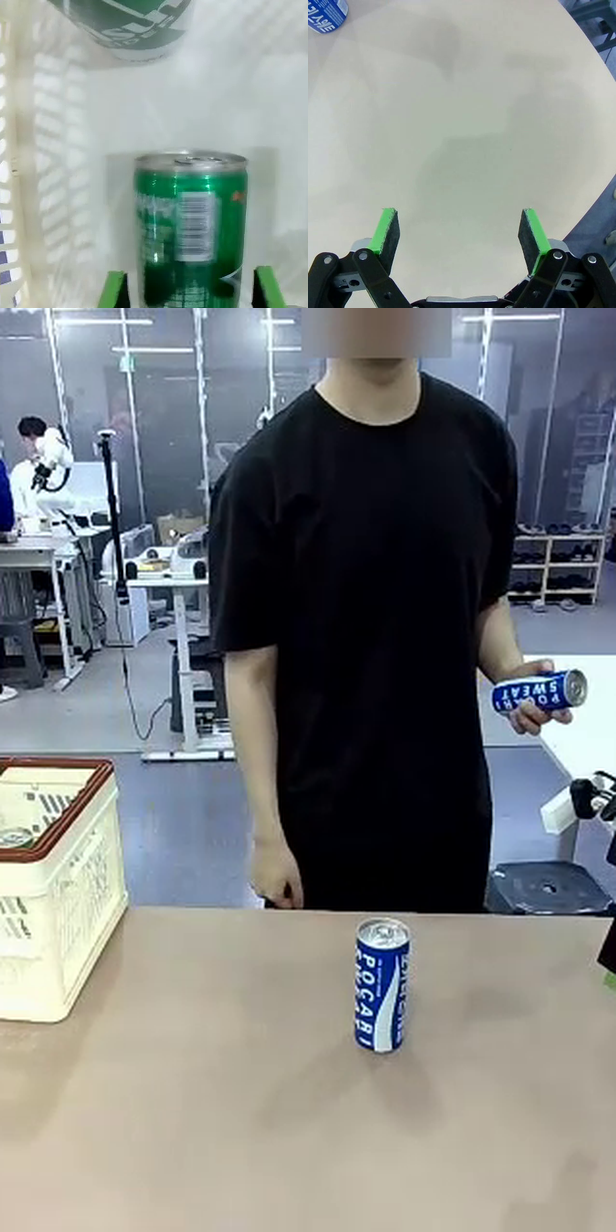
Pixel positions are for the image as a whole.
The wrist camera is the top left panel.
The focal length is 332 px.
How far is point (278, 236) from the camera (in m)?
0.19
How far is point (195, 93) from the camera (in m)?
0.17
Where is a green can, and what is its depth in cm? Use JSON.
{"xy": [190, 263], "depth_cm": 12.7}
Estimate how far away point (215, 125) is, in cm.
17.2
